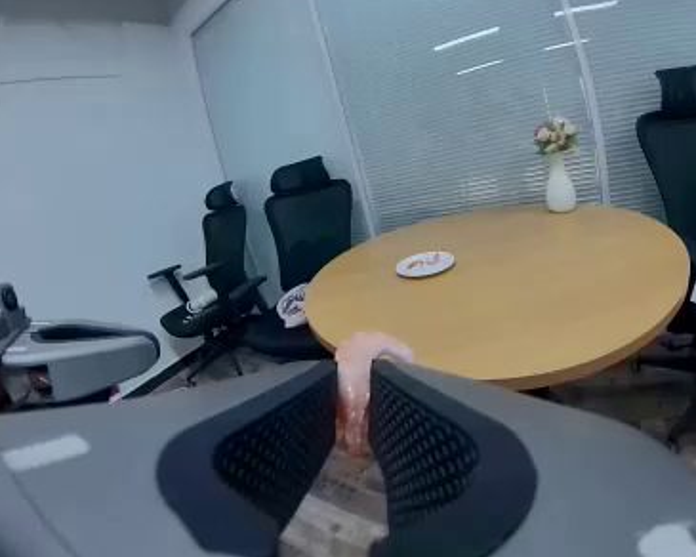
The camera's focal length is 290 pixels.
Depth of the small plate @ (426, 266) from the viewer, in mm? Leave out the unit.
712
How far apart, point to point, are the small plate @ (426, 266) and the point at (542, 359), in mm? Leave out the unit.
409
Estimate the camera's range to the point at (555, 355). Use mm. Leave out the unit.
328
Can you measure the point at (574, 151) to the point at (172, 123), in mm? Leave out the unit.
2360
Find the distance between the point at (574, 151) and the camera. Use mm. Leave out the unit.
842
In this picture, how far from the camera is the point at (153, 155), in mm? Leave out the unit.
1611
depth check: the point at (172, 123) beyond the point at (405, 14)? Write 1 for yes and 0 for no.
1
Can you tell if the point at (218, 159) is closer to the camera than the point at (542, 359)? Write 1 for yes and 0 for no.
0
